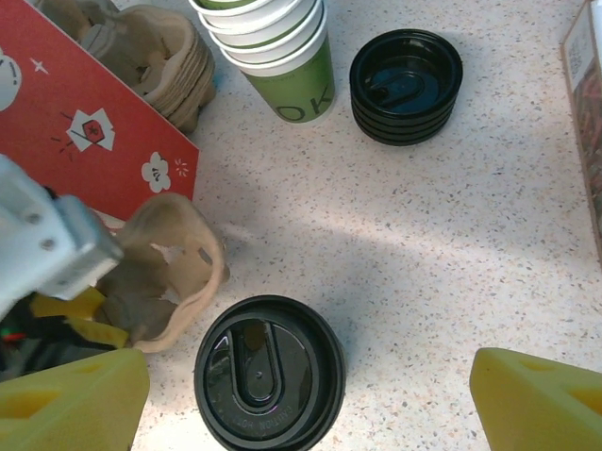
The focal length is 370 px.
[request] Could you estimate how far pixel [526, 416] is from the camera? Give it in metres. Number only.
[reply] 0.071
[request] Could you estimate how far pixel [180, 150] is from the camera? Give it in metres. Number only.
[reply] 0.366
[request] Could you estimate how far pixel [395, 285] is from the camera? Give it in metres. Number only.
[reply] 0.307
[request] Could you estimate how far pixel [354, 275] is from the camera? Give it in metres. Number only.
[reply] 0.319
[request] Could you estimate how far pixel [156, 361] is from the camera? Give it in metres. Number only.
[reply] 0.344
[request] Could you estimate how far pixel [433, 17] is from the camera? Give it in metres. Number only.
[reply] 0.374
